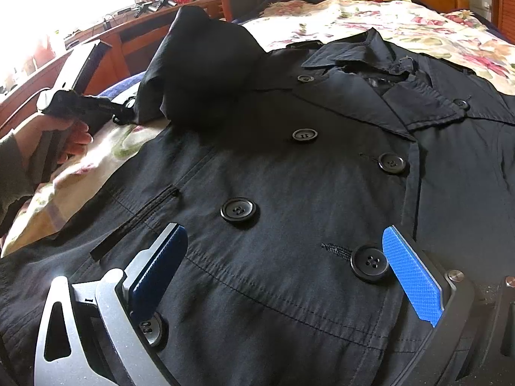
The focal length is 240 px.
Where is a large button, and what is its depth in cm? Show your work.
Pixel: (237, 209)
Endpoints: (220, 209), (256, 209)
Size in pixels = 256 − 220 = 36 px
Real size ≈ 2.6 cm
Distance from the camera = focal length × real size / size in pixels = 240 × 2.6 / 36 = 17.3 cm
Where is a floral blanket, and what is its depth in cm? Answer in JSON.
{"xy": [457, 37], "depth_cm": 56.3}
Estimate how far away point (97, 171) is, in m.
0.234
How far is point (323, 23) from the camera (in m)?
0.799
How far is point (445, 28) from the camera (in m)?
0.675
